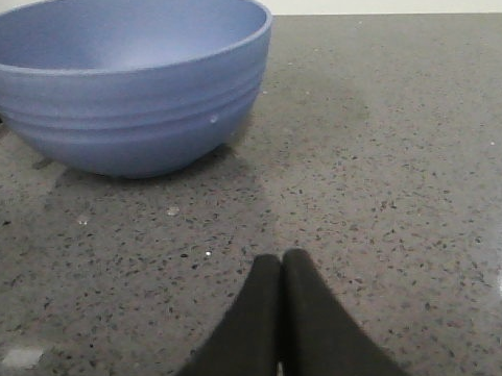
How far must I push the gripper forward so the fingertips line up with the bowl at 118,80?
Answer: 10 cm
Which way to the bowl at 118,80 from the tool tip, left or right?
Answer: Left
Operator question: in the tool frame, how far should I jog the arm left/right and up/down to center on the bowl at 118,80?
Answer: Left: 6 cm, then up: 3 cm
